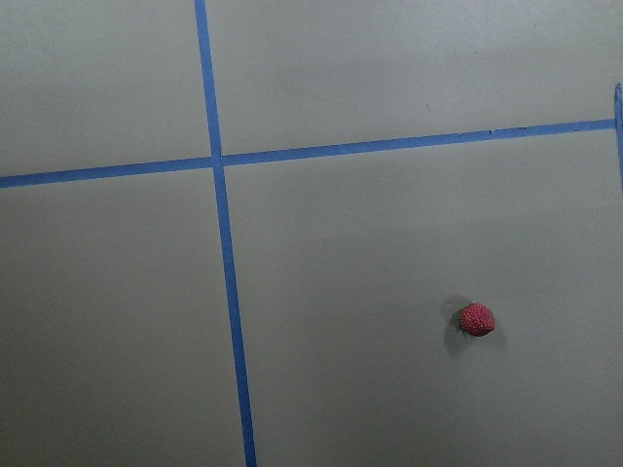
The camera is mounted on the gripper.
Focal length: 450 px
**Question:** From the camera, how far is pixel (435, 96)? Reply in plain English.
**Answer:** About 439 millimeters from the camera.

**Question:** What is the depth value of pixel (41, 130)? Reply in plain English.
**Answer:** It's 412 millimeters away.

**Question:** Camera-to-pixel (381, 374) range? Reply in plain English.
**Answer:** Somewhere near 435 millimeters.

